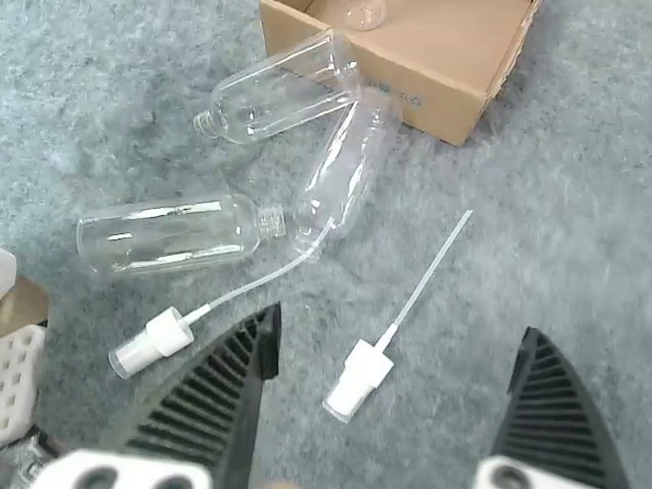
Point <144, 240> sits 28.7 centimeters from the camera.
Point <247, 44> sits 35.8 centimeters from the camera.
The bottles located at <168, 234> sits 28.8 centimeters from the camera.
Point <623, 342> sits 26.2 centimeters from the camera.
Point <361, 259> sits 28.1 centimeters from the camera.
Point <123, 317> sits 27.3 centimeters from the camera.
